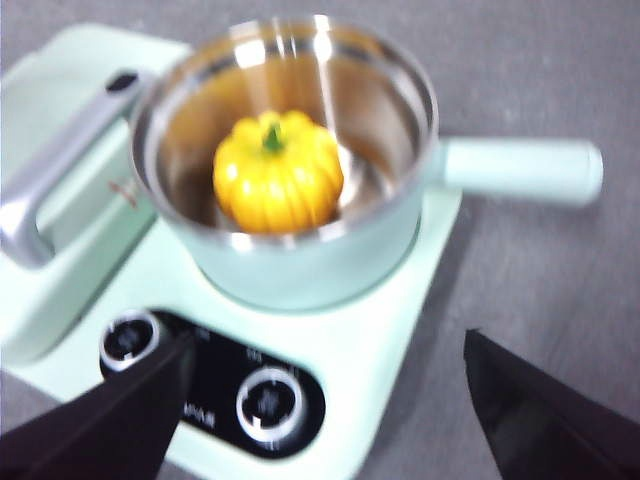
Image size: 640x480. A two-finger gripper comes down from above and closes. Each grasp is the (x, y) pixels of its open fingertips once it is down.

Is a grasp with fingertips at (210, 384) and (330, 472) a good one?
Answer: Yes

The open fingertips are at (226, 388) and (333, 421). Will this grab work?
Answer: Yes

